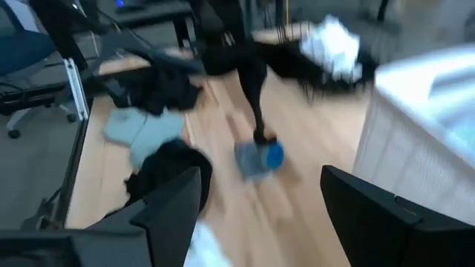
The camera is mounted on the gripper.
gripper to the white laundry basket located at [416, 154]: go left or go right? right
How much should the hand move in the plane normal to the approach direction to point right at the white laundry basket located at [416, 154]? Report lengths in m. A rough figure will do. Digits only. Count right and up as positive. [0.16, -0.04]
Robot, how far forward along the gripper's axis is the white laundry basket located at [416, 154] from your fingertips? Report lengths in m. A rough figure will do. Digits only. 0.11
